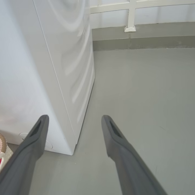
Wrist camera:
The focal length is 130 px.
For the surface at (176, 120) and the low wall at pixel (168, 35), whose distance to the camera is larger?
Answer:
the low wall at pixel (168, 35)
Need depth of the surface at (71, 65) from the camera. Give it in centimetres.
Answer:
around 32.0 centimetres
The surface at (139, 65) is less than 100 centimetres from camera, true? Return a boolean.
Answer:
true
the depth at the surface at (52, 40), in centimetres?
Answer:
around 21.3 centimetres
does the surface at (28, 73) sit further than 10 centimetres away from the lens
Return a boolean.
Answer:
true
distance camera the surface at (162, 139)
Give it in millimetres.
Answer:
around 430 millimetres
